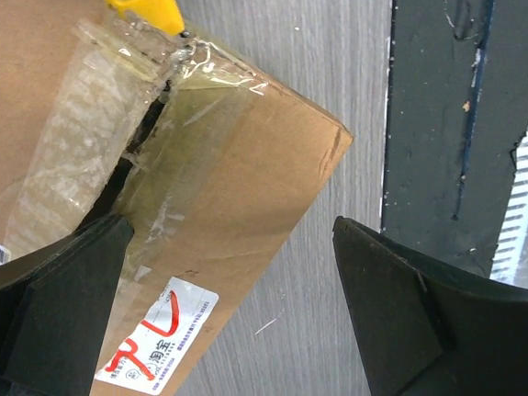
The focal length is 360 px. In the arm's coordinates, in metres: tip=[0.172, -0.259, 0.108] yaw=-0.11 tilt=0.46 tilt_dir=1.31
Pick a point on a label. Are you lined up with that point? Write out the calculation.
Label: at (147, 358)
Going straight down, the gripper lands at: (228, 219)
Error right in the picture ~ -0.041 m
Error up in the picture ~ -0.079 m
Picture right, in the arm's axes = (cos(yaw), sin(yaw)) = (cos(-0.11), sin(-0.11)) = (0.994, -0.110)
Picture up, in the arm's axes = (-sin(yaw), cos(yaw)) = (0.110, 0.994)
Move = error right * picture right + error up * picture up = -0.041 * (0.994, -0.110) + (-0.079) * (0.110, 0.994) = (-0.049, -0.074) m
New position = tip + move = (0.172, -0.259) + (-0.049, -0.074) = (0.123, -0.333) m
Distance to move = sqrt((-0.049)**2 + (-0.074)**2) = 0.089 m
Lined up (within 0.02 m)? 0.089 >= 0.02, so no
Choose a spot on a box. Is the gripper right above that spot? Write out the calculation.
Box: at (239, 154)
Going straight down, the gripper lands at: (228, 219)
Error right in the picture ~ 0.004 m
Error up in the picture ~ 0.030 m
Picture right, in the arm's axes = (cos(yaw), sin(yaw)) = (cos(-0.11), sin(-0.11)) = (0.994, -0.110)
Picture up, in the arm's axes = (-sin(yaw), cos(yaw)) = (0.110, 0.994)
Move = error right * picture right + error up * picture up = 0.004 * (0.994, -0.110) + 0.030 * (0.110, 0.994) = (0.007, 0.029) m
New position = tip + move = (0.172, -0.259) + (0.007, 0.029) = (0.179, -0.230) m
Distance to move = sqrt(0.007**2 + 0.029**2) = 0.030 m
Lined up (within 0.02 m)? 0.030 >= 0.02, so no
